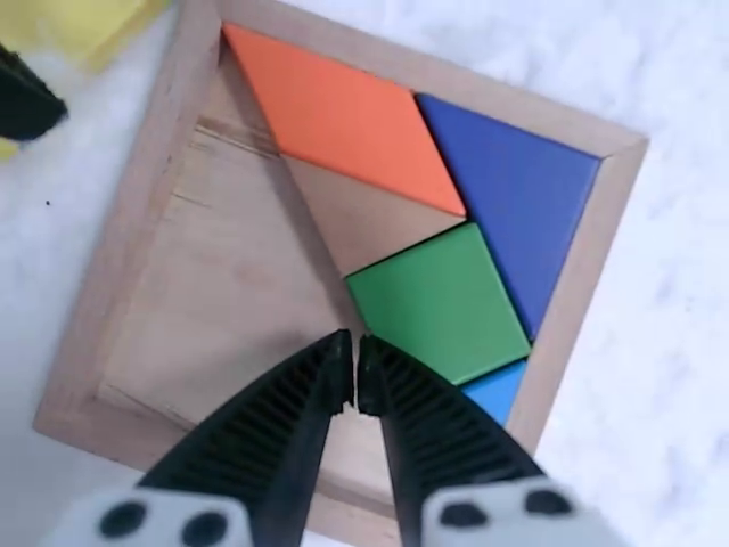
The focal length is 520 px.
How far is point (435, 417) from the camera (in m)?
0.097
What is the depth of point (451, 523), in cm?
7.2
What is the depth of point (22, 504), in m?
0.138
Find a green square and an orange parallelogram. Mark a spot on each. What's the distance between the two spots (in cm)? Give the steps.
Green square: at (439, 301), depth: about 12.8 cm
Orange parallelogram: at (343, 120), depth: about 12.7 cm
Offset in the image plane: about 5.0 cm
Depth offset = 12.8 - 12.7 = 0.1 cm
Total distance = sqrt(offset in the image plane^2 + depth offset^2) = sqrt(5.0^2 + 0.1^2) = 5.0 cm
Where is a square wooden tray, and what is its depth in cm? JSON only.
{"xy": [123, 266], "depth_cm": 13.3}
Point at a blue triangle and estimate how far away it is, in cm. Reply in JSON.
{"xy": [518, 194], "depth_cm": 12.7}
